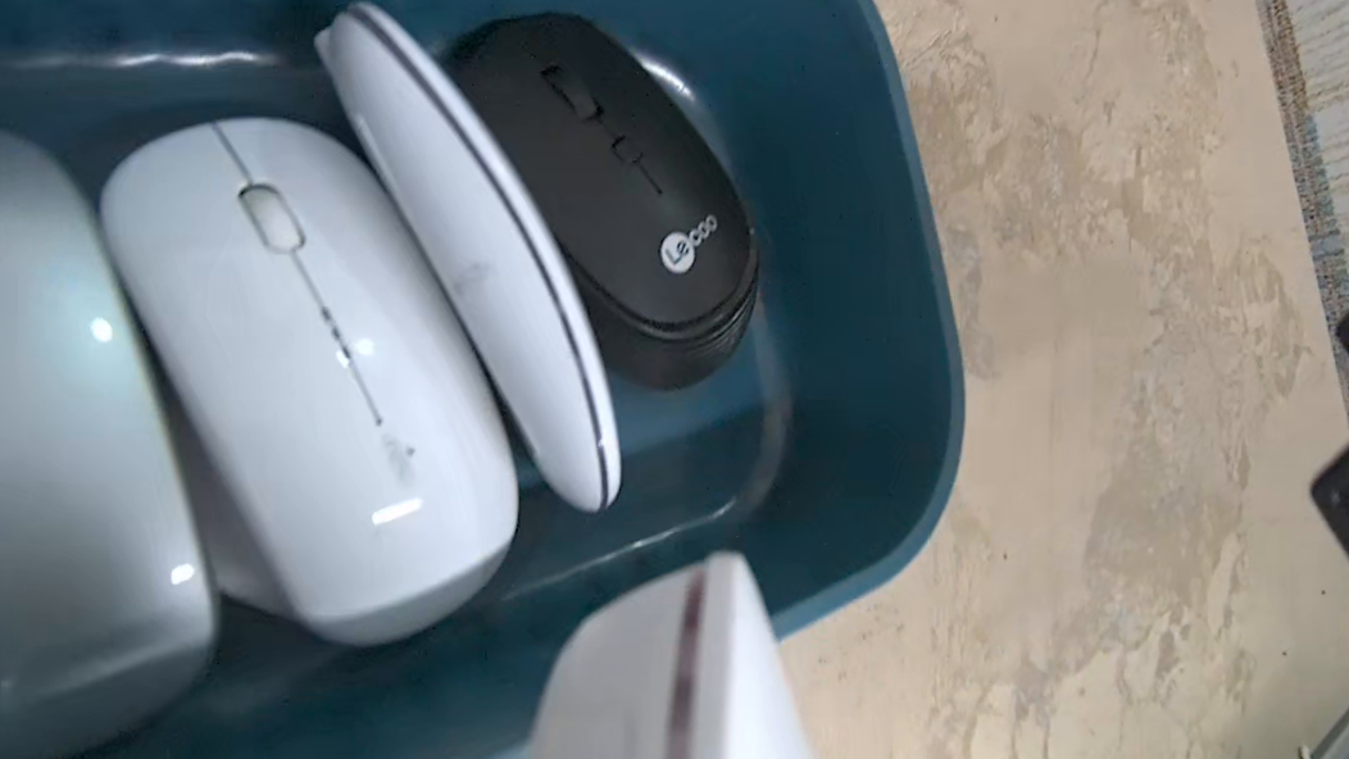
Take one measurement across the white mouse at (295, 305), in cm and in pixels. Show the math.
Actual size ≈ 10.4 cm
Edge pixels: (235, 121), (403, 635)
Size in pixels = √((403 - 235)² + (635 - 121)²) = 541 px
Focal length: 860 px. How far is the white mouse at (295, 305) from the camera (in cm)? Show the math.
Depth = focal length · actual size / size in pixels = 860 · 10.4 / 541 = 16.5 cm
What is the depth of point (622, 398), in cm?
23.9
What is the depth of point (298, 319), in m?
0.170
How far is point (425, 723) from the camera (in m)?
0.178
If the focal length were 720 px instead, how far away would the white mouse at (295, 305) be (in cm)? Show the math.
Depth = focal length · actual size / size in pixels = 720 · 10.4 / 541 = 13.8 cm
